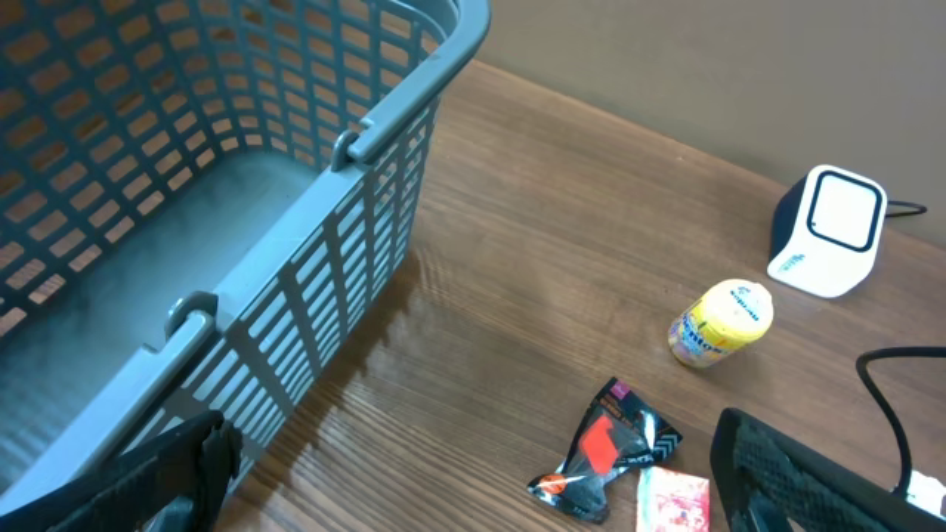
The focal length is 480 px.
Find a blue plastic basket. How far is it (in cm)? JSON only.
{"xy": [209, 98], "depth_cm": 46.0}
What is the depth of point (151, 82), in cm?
40.6
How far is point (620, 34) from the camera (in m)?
0.610
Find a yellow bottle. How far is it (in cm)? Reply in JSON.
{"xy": [725, 322], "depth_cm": 42.1}
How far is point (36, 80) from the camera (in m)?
0.331
